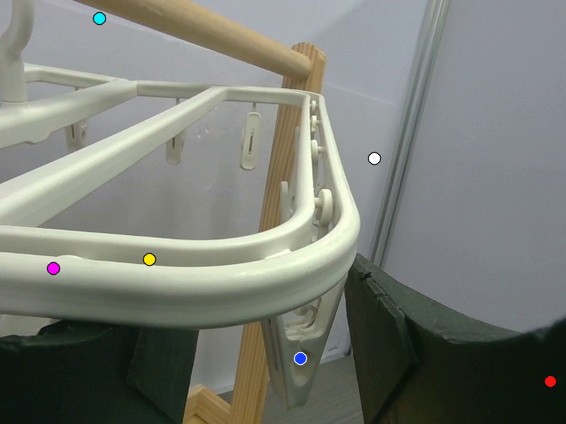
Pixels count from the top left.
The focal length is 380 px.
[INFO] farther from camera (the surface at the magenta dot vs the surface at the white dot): the surface at the white dot
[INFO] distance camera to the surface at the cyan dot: 46.6 centimeters
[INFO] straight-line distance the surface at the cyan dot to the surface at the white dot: 56.3 centimeters
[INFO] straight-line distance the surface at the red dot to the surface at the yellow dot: 6.9 centimeters
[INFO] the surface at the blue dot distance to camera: 13.1 centimeters
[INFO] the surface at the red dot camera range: 4.1 centimeters
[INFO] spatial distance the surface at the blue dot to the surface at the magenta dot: 8.6 centimeters
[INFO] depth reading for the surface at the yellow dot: 7.9 centimeters
